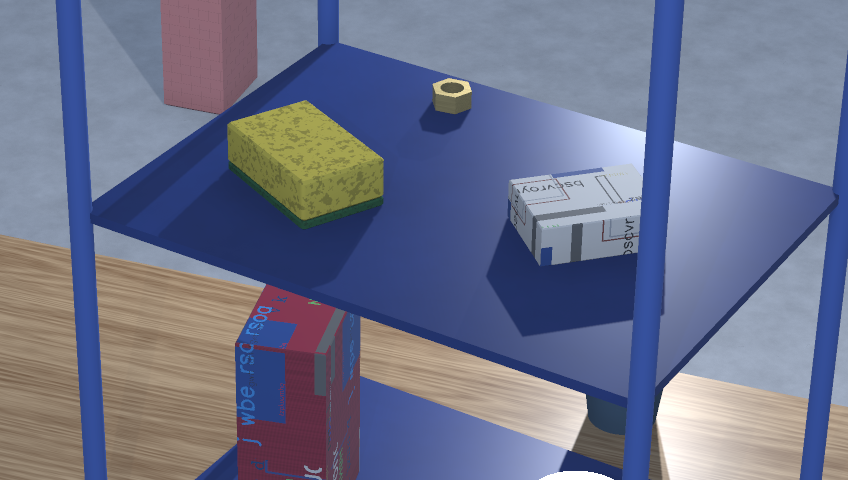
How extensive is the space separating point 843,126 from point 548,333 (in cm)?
27.2

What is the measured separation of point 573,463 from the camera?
77.65 inches

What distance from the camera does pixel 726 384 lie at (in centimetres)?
208.1

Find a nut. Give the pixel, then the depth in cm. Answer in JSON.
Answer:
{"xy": [451, 96], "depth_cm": 183.1}

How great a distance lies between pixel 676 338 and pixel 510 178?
0.712ft

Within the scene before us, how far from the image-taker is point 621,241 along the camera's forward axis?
167.0 centimetres

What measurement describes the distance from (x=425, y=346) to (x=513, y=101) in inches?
12.97

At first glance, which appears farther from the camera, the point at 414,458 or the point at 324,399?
the point at 414,458

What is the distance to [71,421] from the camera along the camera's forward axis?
2.021m

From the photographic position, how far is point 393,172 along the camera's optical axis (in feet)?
5.788

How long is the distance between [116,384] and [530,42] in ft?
8.661

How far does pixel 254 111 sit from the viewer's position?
6.022 feet

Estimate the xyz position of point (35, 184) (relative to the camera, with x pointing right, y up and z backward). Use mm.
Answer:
(-619, 88, -4165)

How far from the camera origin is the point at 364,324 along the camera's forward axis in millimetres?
2147

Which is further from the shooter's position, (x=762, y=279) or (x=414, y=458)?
(x=414, y=458)

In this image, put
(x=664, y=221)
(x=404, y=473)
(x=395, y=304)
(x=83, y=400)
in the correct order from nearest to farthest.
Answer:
(x=664, y=221) → (x=395, y=304) → (x=83, y=400) → (x=404, y=473)

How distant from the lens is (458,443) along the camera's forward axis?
1992 mm

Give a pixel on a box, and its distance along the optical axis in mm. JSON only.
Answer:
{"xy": [298, 390], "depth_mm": 1809}

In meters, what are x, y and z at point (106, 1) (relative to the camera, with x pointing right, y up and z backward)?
(-0.576, 0.433, -4.742)
